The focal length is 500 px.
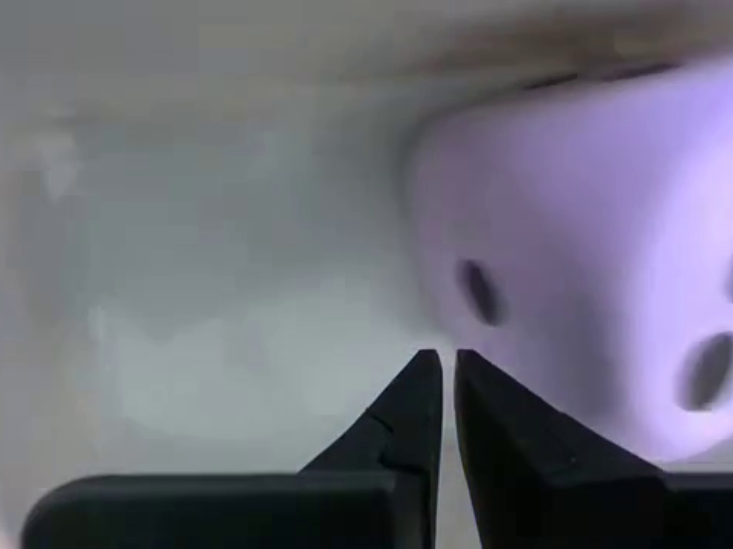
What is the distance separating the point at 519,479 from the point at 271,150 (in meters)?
0.099

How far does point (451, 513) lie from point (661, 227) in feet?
0.465

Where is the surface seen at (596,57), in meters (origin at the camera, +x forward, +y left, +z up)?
(0.160, -0.077, 0.073)

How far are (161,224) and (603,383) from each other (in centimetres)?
10.9

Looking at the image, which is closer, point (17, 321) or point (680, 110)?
point (680, 110)

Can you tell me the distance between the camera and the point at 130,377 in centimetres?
13.3

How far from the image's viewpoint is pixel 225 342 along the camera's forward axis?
0.139m

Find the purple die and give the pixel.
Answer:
[669, 229]

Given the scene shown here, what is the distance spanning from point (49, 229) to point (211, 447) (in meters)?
0.073

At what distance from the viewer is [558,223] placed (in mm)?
103

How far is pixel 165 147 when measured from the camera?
0.393 ft

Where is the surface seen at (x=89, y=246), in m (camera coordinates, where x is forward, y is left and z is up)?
(0.120, 0.065, 0.007)

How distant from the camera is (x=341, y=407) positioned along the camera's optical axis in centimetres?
15.8

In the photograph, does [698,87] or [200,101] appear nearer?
[698,87]

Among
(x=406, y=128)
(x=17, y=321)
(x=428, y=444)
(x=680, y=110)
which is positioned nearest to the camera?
(x=428, y=444)

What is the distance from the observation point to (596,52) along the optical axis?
0.160 metres

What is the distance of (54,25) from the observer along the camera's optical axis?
10.7 cm

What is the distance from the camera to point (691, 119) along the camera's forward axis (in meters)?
0.094
